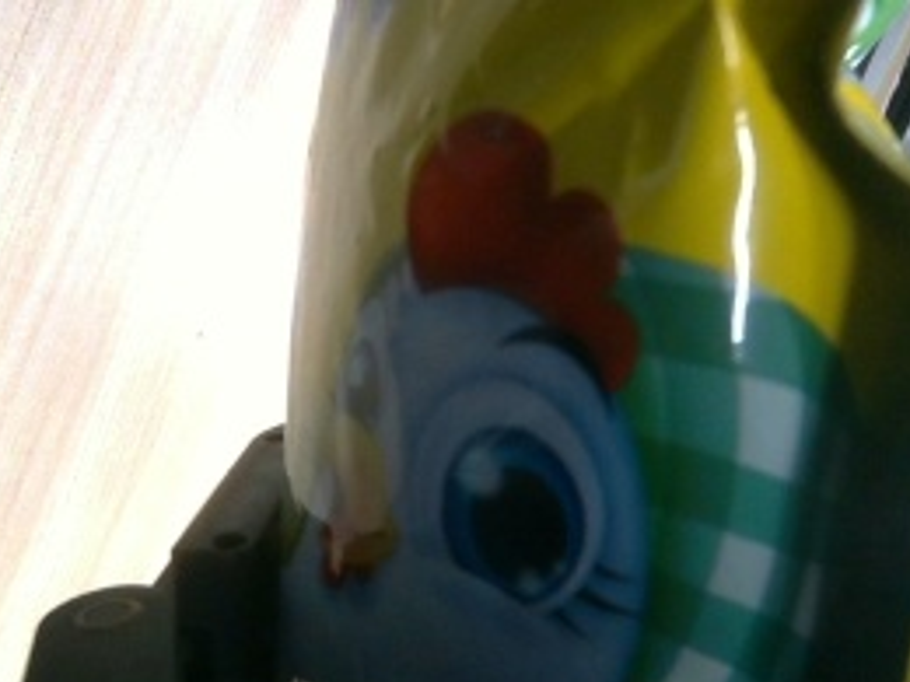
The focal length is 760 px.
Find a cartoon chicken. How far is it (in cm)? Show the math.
Position in the image: (463, 578)
Edge pixels: (341, 449), (641, 499)
Size in pixels = sqrt((641 - 341)^2 + (499 - 449)^2) = 304 px
True size ≈ 2.7 cm
Distance from the camera = focal length * true size / size in pixels = 760 * 2.7 / 304 = 6.8 cm
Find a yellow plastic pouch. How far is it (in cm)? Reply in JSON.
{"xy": [638, 288], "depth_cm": 5.8}
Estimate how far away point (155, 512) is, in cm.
25.6
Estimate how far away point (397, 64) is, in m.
0.064
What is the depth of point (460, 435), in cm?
6.3
